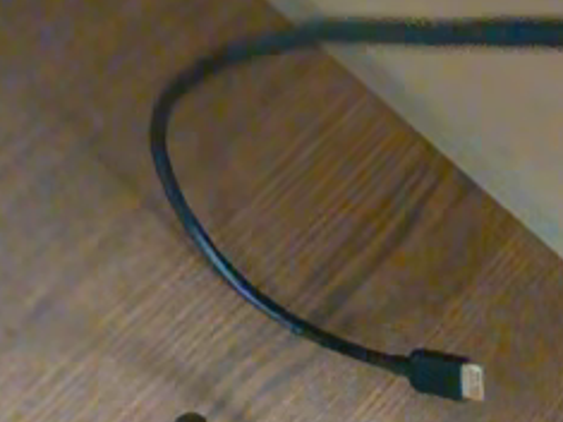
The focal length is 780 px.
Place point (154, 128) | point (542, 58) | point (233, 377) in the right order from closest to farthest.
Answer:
1. point (542, 58)
2. point (233, 377)
3. point (154, 128)

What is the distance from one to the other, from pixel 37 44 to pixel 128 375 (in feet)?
0.49

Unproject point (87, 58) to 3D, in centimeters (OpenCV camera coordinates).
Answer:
(-8.5, -6.6, 33.3)

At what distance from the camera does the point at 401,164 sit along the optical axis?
1.089 feet

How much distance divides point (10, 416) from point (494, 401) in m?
0.18

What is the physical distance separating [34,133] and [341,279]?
14.1 centimetres

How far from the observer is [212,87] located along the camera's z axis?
33.4 cm

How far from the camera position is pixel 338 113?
0.34m

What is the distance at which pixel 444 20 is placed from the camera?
0.28 meters

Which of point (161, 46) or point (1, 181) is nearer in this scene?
point (1, 181)

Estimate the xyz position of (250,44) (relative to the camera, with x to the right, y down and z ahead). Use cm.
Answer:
(-1.4, -7.4, 34.2)

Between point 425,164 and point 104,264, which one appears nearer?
point 104,264

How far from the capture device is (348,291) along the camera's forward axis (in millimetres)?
314

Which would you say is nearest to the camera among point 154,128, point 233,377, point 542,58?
point 542,58

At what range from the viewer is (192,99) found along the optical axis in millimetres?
332

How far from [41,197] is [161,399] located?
9.5 centimetres

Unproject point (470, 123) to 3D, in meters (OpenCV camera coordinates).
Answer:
(0.076, -0.035, 0.316)

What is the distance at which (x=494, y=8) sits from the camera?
0.26 metres

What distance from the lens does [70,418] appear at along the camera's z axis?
11.42 inches

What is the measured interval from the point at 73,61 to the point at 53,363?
0.423ft

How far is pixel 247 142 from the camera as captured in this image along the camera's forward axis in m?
0.33

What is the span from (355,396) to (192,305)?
0.235ft
